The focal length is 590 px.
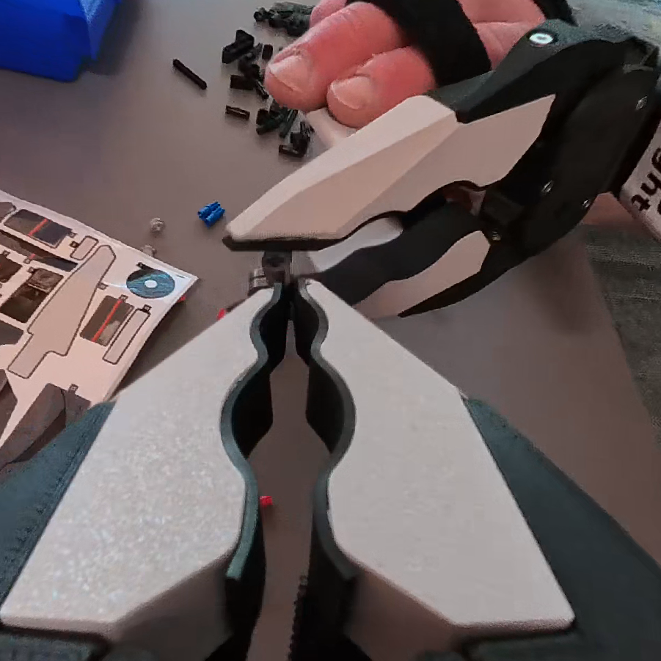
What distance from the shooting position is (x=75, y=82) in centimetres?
37.8

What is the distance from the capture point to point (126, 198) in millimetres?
338

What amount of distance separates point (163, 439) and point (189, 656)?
29mm

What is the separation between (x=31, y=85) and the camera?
1.199 ft

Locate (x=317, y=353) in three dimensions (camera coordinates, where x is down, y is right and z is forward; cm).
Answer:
(0.4, -0.3, 10.6)

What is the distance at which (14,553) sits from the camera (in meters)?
0.067

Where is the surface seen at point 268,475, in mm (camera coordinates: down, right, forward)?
(68, -31, 273)

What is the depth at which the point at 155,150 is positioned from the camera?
1.193ft

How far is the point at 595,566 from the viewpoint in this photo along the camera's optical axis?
7.1 centimetres

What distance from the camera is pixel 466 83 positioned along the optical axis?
16.3 centimetres

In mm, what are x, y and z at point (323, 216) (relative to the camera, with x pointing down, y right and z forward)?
(-28, -3, 149)

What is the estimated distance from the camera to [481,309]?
36.1 centimetres

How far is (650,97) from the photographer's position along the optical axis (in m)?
0.210
